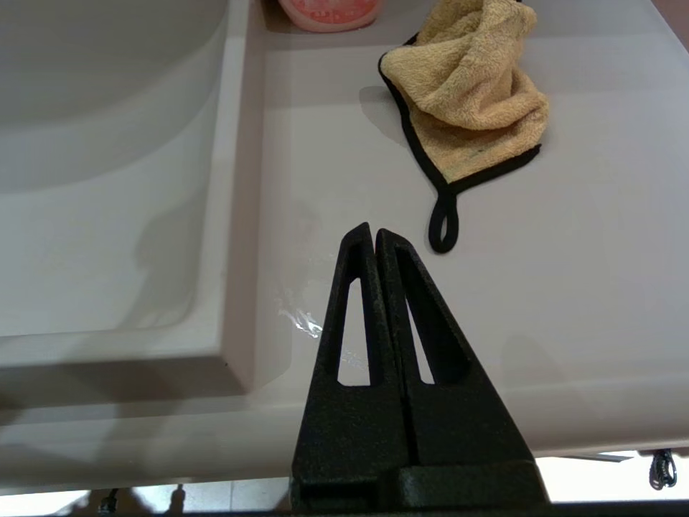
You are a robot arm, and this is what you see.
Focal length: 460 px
How far back from the lens is the surface at 583,326? I'd say 269 millimeters.
camera to the surface at 671,165 distance pls Roughly 323 millimeters from the viewpoint.
Find the distance between the surface at 480,146 and the towel at 467,100. They're about 35 millimeters apart.
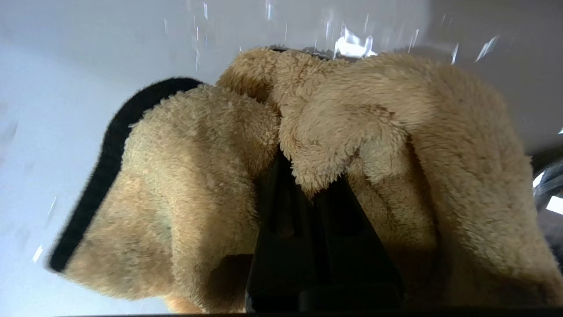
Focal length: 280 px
How far back from the lens is the surface at 117,102? I'd say 137 millimeters.
camera to the surface at 524,122 distance pls Roughly 112 millimeters from the viewpoint.
Find the distance between the surface at 117,102 and the surface at 524,122. They're about 180 millimeters apart.
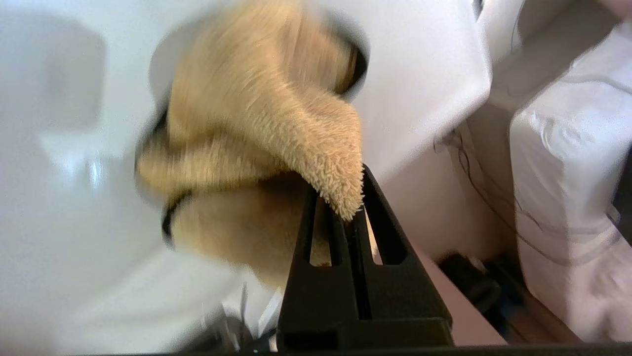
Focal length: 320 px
How far back from the lens is the surface at 131,297? I'd say 222 millimeters.
camera to the surface at 101,66 distance pls Roughly 139 millimeters from the viewpoint.
Find the distance between the surface at 171,252 and the surface at 131,297. They're about 45 millimeters apart.
